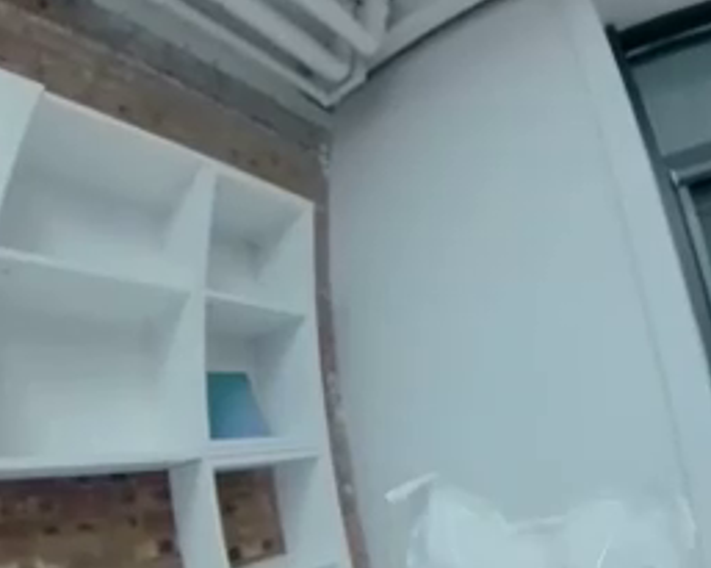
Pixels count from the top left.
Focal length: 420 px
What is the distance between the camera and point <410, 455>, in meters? approx. 1.22 m
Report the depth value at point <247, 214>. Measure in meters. approx. 1.27 m
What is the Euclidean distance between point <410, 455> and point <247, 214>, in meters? approx. 0.83 m
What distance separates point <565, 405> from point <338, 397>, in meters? approx. 0.82 m
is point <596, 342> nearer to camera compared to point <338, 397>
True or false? true
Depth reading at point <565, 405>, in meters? approx. 0.89 m
